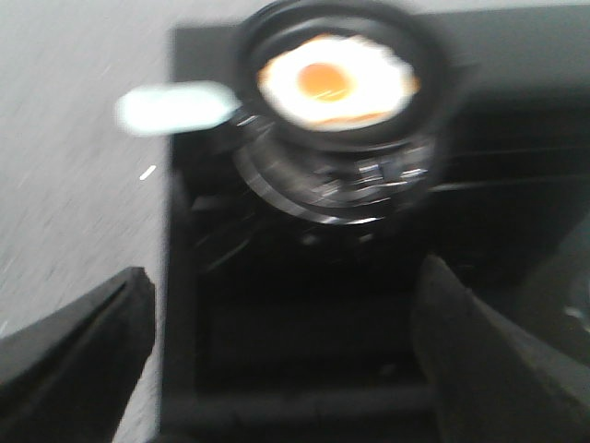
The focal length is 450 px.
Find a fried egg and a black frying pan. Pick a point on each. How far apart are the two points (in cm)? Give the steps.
Fried egg: pixel (336, 83), depth ≈ 32.9 cm
Black frying pan: pixel (286, 23), depth ≈ 35.6 cm
Gap in the image plane ≈ 6.5 cm
Depth gap = 35.6 - 32.9 = 2.7 cm
Straight-line distance = sqrt(gap in the image plane^2 + depth gap^2) = sqrt(6.5^2 + 2.7^2) = 7.0 cm
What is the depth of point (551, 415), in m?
0.064
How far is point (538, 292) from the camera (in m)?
0.327
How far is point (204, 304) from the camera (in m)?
0.314
